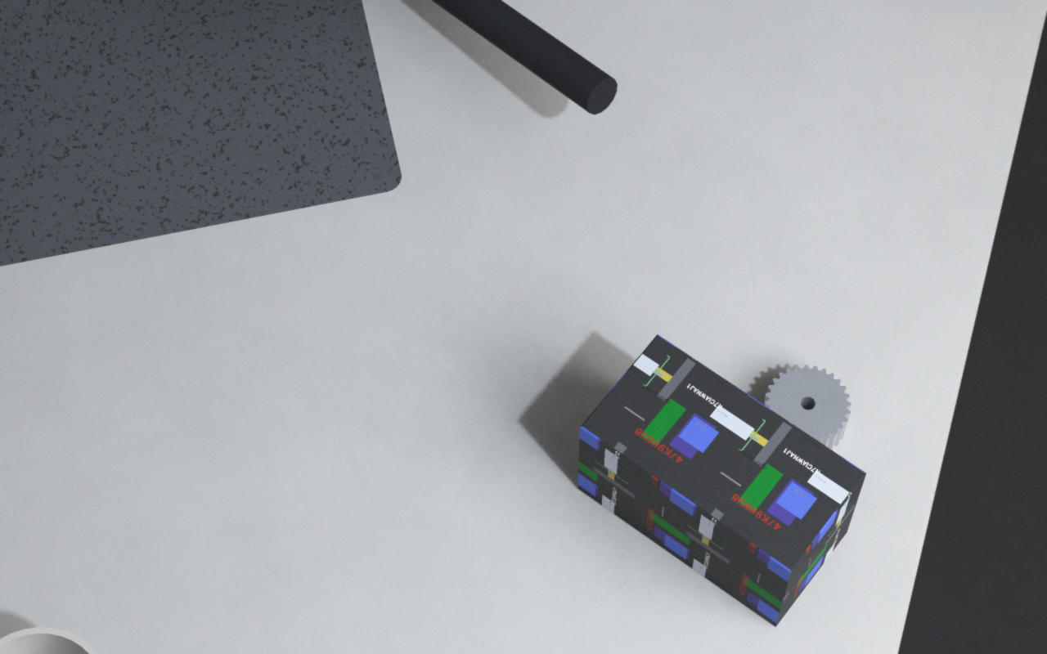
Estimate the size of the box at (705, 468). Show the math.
Actual span ≈ 13.4 cm
Endpoints: (604, 398), (828, 555)
Span in pixels = √((828 - 604)² + (555 - 398)²) = 274 px
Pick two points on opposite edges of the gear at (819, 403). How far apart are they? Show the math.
Actual span ≈ 4.2 cm
Endpoints: (779, 376), (848, 422)
Span in pixels = √((848 - 779)² + (422 - 376)²) = 83 px
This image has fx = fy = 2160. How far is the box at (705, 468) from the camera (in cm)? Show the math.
Distance from the camera = focal length × actual span / span in pixels = 2160 × 13.4 / 274 = 105.6 cm
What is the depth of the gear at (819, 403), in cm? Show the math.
Distance from the camera = focal length × actual span / span in pixels = 2160 × 4.2 / 83 = 109.3 cm
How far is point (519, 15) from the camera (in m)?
1.148
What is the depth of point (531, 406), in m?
1.109
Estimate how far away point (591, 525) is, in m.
1.078
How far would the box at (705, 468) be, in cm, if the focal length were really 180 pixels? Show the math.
Distance from the camera = focal length × actual span / span in pixels = 180 × 13.4 / 274 = 8.8 cm
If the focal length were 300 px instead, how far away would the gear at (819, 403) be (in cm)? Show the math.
Distance from the camera = focal length × actual span / span in pixels = 300 × 4.2 / 83 = 15.2 cm
